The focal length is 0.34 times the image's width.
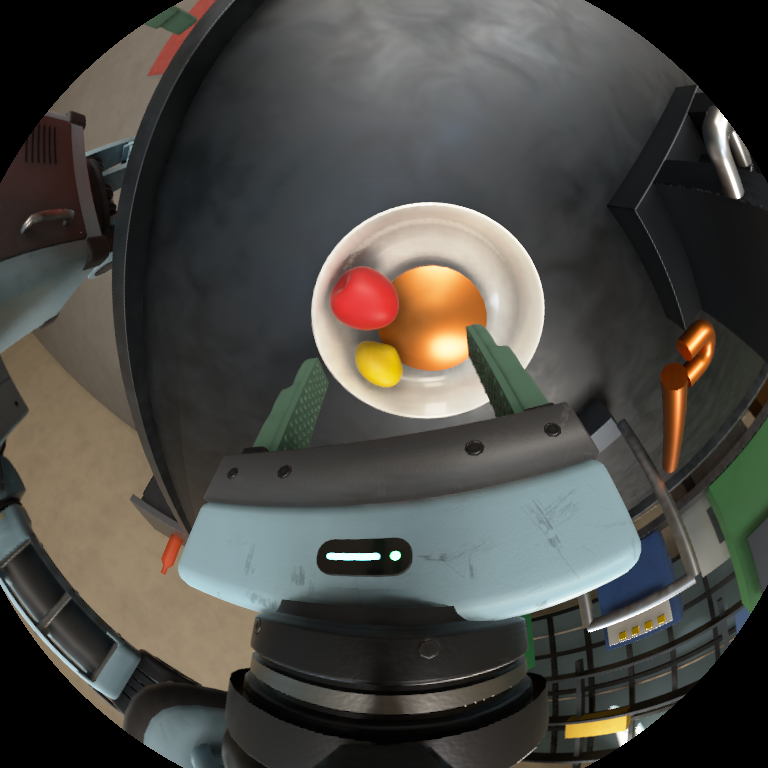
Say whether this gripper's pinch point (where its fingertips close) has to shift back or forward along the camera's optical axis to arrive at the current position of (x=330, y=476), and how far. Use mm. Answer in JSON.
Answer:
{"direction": "back", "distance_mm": 90}

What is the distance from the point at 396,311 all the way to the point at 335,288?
0.045 m

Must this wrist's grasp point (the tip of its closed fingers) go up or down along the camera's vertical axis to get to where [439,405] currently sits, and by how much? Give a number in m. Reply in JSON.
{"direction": "down", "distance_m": 0.036}

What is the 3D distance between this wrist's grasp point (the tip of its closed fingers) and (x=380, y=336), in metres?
0.066

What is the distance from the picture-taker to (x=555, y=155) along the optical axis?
0.121m

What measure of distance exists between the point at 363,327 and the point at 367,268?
0.132 feet

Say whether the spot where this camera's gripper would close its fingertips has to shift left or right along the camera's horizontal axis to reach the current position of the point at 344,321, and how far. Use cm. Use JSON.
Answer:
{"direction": "left", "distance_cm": 3.2}

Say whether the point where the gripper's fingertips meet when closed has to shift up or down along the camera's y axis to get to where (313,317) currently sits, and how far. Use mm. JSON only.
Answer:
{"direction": "up", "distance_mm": 30}

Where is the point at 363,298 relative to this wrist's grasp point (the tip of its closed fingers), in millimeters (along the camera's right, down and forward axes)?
(-18, -37, 5)

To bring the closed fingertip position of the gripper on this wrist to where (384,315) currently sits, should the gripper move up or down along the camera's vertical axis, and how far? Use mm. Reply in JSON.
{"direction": "up", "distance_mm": 27}

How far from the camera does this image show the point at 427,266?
179 millimetres

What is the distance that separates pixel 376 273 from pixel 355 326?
0.039 metres

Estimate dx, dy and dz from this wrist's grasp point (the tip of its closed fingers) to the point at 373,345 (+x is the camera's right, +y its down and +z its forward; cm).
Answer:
(-1.4, -1.4, 5.2)

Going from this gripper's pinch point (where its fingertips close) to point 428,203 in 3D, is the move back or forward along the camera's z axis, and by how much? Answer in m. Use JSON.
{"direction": "back", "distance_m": 0.027}

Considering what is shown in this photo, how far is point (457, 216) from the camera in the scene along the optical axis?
5.30 inches

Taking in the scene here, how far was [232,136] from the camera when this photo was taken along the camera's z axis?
0.123 metres

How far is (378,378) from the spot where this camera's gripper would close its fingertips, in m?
0.050

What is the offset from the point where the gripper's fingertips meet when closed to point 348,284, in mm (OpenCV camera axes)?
(-28, -46, 4)

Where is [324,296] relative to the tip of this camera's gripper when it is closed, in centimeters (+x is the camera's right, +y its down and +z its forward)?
(-4.7, -4.4, 2.1)

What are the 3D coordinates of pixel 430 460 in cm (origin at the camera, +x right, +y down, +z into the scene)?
(1.1, 1.8, 5.8)
